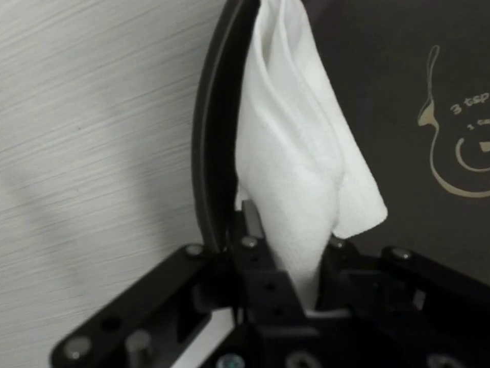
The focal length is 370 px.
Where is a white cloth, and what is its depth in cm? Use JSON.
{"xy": [298, 148], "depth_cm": 13.3}
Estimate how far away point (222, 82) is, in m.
0.167
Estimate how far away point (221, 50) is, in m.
0.160
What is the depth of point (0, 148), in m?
0.250
